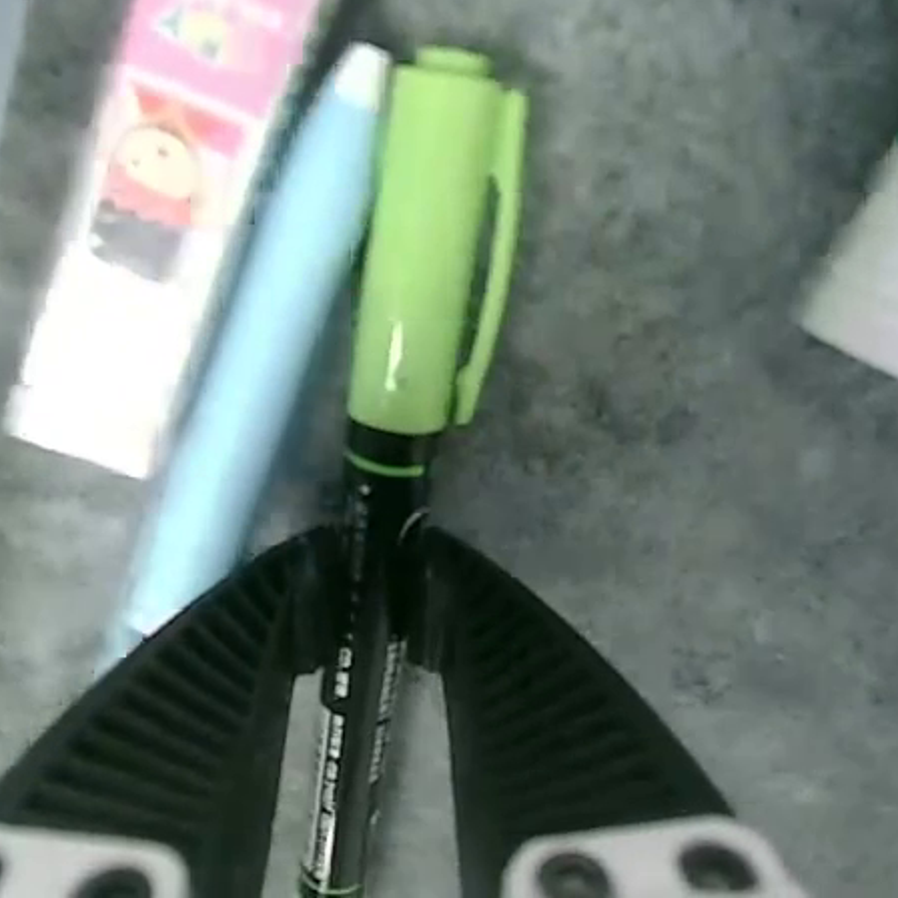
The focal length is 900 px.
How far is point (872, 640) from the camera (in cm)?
12.6
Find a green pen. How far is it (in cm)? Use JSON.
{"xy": [458, 127], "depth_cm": 10.2}
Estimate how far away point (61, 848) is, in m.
0.073
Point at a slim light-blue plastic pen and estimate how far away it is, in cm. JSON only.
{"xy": [305, 241], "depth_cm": 10.6}
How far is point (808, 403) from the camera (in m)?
0.116
